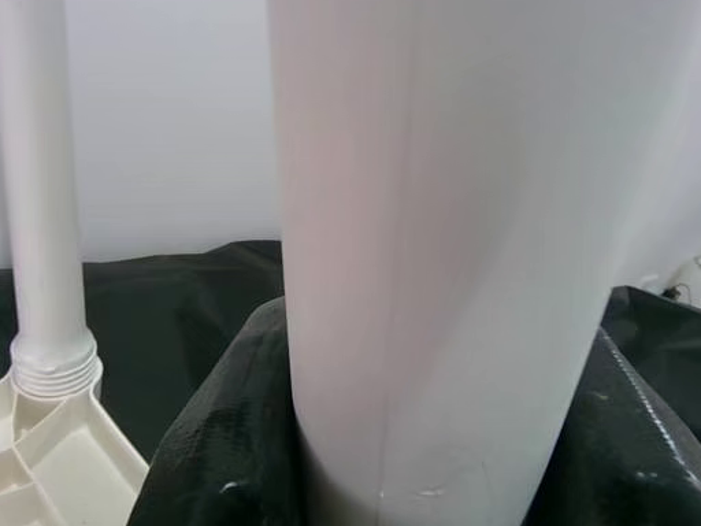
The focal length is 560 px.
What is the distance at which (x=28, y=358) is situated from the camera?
34.0 centimetres

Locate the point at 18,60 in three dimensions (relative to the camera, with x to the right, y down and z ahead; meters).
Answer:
(-0.164, -0.100, 0.276)

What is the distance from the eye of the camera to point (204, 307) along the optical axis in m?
0.511

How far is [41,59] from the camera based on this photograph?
0.278 m

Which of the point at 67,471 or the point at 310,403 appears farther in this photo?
the point at 67,471

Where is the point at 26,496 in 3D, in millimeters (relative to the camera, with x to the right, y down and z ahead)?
(-186, 134, 311)

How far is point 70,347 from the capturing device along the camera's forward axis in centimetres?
33.3

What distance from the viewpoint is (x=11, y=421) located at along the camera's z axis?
0.350 meters

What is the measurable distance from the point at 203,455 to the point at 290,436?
0.010 m

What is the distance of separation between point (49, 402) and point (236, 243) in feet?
0.975

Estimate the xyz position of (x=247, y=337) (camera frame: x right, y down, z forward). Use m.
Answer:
(-0.014, 0.010, 0.073)

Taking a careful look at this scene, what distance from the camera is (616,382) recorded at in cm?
6.2

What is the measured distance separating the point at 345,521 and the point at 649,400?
3.7 centimetres

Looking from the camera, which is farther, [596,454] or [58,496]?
[58,496]

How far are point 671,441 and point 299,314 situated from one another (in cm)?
4.1

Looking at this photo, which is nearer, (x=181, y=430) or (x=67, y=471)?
(x=181, y=430)

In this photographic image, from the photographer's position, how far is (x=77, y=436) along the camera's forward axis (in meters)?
0.341

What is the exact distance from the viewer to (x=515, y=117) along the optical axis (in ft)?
0.173

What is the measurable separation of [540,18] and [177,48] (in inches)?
19.68

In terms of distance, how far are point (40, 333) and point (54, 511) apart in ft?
0.341

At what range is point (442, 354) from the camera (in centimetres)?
5.3
